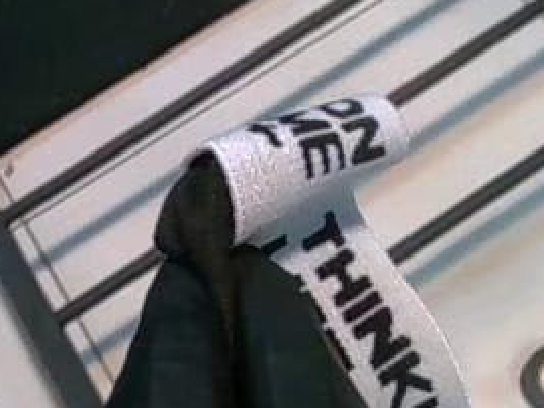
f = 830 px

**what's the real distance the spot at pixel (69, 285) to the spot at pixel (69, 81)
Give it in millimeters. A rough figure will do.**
~222 millimeters.

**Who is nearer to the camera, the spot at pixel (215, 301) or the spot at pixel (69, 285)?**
The spot at pixel (215, 301).

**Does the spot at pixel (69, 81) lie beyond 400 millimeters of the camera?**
Yep.

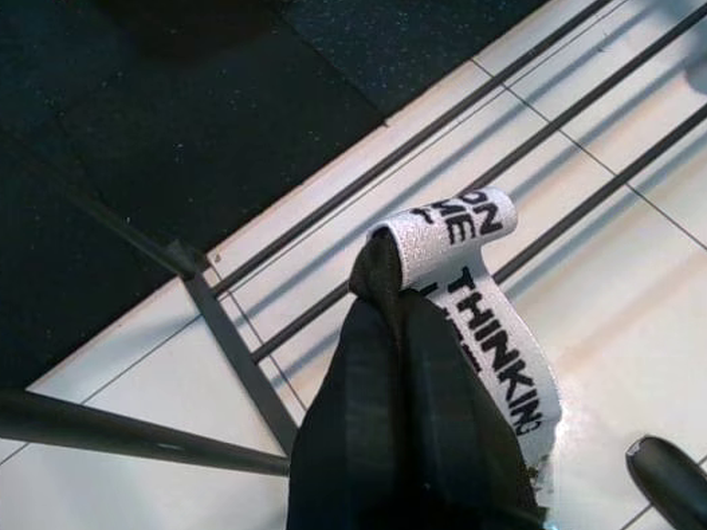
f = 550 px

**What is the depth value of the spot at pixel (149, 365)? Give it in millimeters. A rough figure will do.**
~775 millimeters.

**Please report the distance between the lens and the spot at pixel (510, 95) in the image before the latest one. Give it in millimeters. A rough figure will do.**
~798 millimeters.

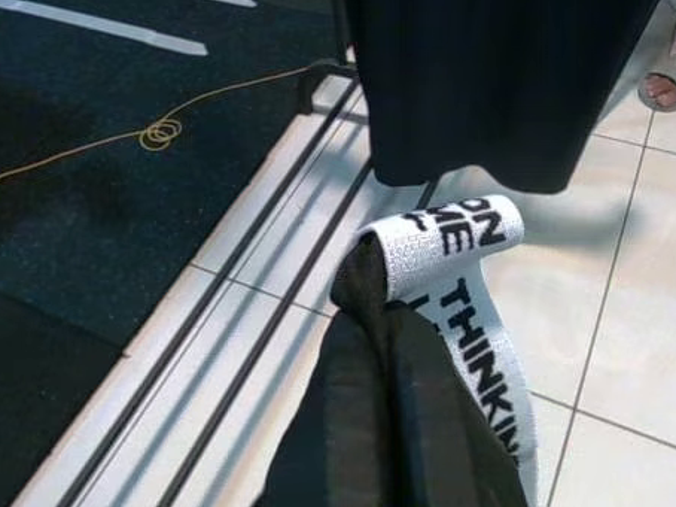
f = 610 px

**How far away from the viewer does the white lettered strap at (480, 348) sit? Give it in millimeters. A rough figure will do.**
~135 millimeters.

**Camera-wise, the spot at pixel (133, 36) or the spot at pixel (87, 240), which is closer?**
The spot at pixel (87, 240).

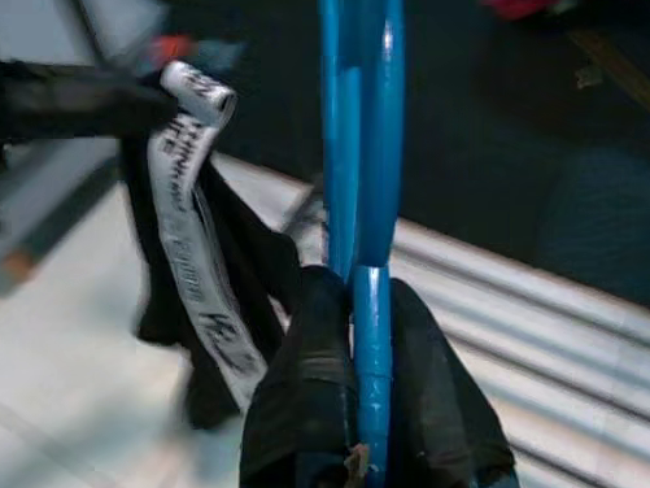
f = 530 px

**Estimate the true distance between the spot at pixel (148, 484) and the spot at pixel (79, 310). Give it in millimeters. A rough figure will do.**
~326 millimeters.

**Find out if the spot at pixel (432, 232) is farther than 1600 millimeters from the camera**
Nope.

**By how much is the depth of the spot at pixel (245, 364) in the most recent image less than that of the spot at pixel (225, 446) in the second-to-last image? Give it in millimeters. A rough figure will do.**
341 millimeters.

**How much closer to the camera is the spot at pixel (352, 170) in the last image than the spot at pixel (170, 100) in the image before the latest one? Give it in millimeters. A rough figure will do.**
1125 millimeters.

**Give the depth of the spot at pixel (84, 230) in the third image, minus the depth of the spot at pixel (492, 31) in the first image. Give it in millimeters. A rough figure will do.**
261 millimeters.

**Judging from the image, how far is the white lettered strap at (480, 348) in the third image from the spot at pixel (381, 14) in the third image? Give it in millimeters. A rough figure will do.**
~670 millimeters.

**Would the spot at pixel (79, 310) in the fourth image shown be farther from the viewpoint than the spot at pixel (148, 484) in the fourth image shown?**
Yep.

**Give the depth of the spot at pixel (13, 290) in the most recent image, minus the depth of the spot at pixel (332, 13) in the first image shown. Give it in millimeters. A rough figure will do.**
197 millimeters.

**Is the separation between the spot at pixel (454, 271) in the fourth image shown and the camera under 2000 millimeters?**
Yep.

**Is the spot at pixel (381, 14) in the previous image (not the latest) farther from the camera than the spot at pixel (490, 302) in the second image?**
Yep.

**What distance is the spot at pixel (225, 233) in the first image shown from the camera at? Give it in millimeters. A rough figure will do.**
~95 millimeters.

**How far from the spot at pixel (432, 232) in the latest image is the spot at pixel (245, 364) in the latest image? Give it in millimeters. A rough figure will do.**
~559 millimeters.

